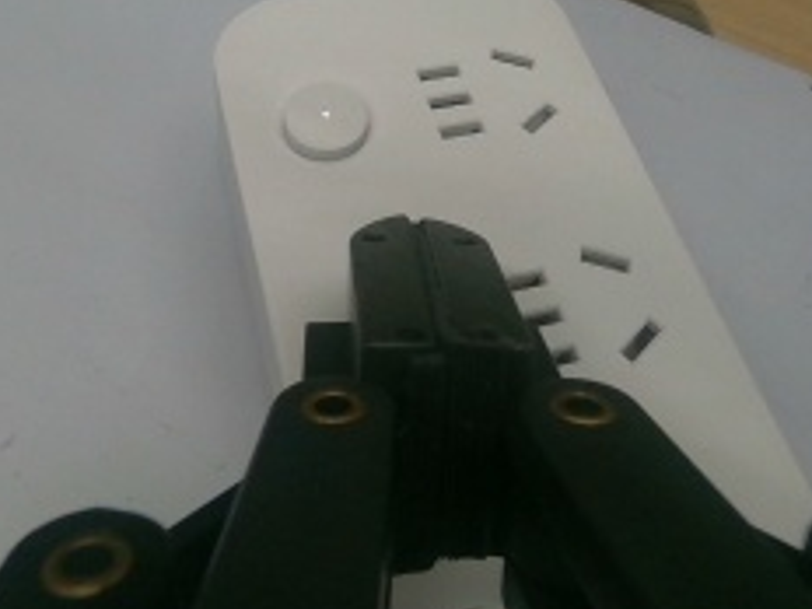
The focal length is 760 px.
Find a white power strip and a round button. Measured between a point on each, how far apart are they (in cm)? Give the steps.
White power strip: at (467, 173), depth: about 12.6 cm
Round button: at (327, 120), depth: about 12.6 cm
Difference in the image plane: about 2.5 cm
Depth difference = 12.6 - 12.6 = 0.0 cm
Distance = sqrt(difference in the image plane^2 + depth difference^2) = sqrt(2.5^2 + 0.0^2) = 2.5 cm
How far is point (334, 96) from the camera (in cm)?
12.9
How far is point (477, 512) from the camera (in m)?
0.077
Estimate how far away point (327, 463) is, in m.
0.063
